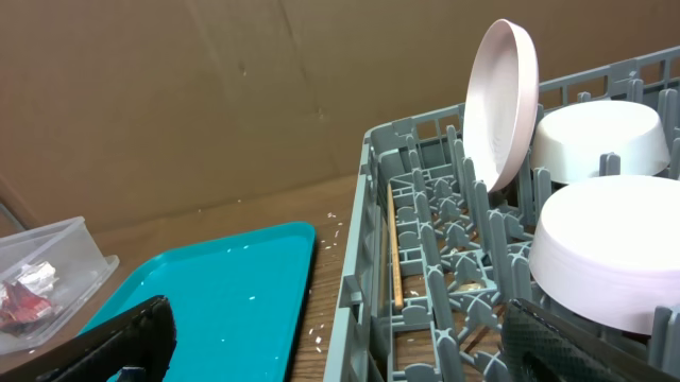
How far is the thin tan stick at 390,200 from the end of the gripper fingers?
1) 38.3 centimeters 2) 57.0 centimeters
1

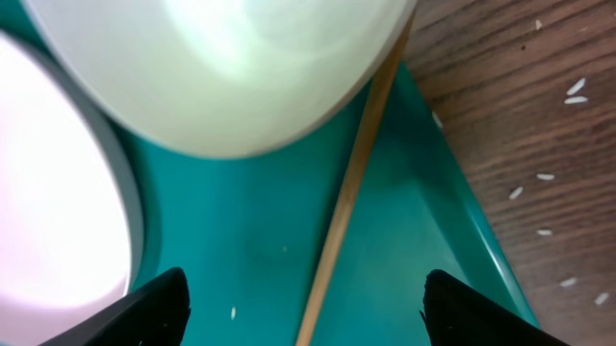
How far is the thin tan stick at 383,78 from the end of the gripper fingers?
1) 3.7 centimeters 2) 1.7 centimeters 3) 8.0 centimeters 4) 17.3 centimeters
3

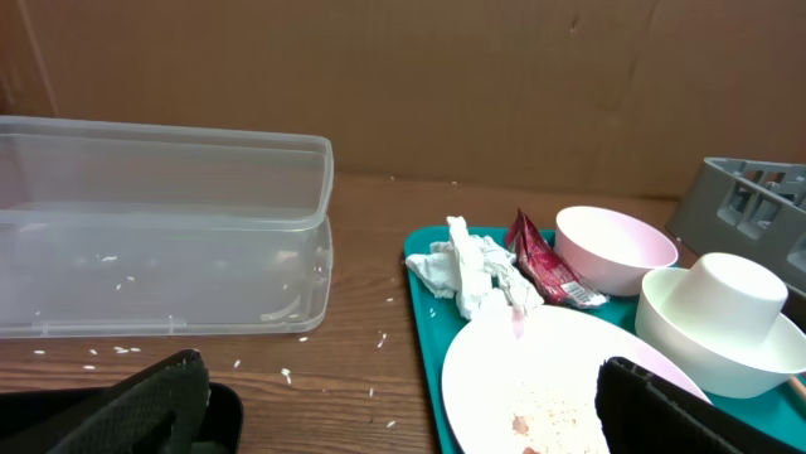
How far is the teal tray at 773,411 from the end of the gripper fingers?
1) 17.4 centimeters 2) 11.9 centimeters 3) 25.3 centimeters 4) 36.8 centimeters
4

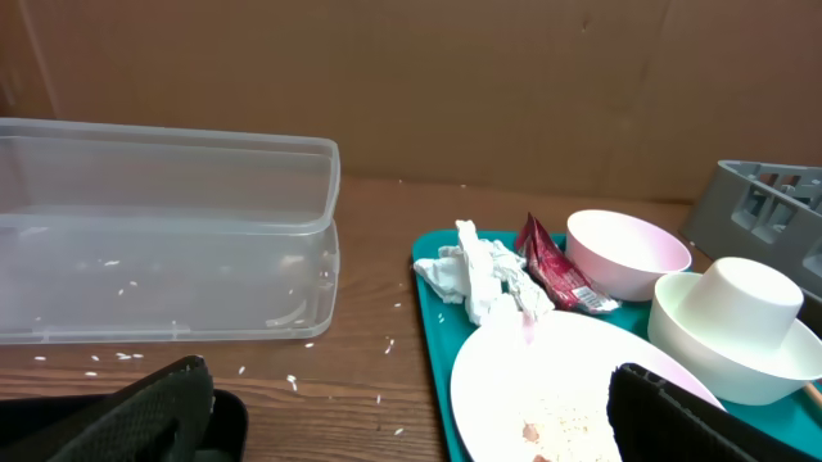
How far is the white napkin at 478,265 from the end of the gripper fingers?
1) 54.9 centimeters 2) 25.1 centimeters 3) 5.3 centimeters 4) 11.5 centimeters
2

